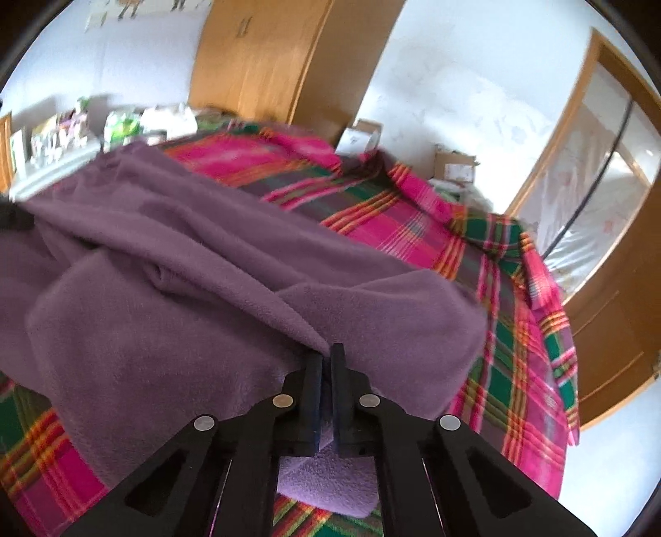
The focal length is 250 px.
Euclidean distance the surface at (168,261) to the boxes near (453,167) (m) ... 1.18
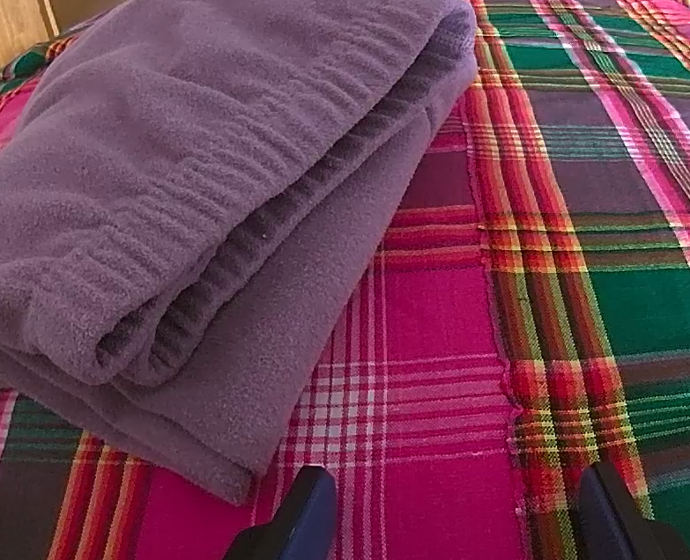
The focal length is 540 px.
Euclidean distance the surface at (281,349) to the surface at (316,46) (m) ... 0.09
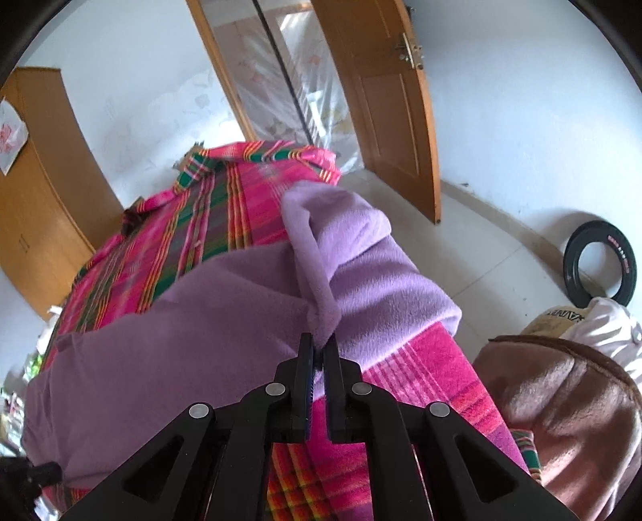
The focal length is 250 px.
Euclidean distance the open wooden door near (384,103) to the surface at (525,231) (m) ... 1.00
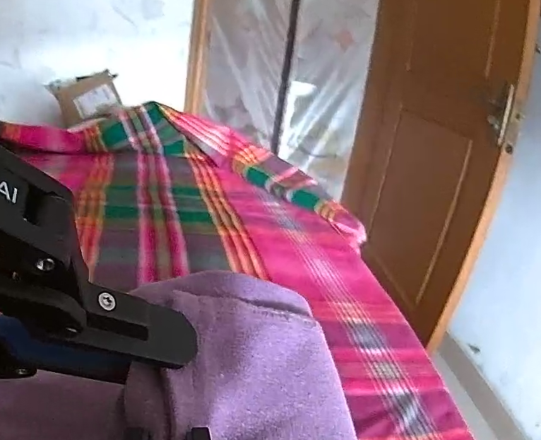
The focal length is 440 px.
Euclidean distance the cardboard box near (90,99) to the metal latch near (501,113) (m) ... 1.22
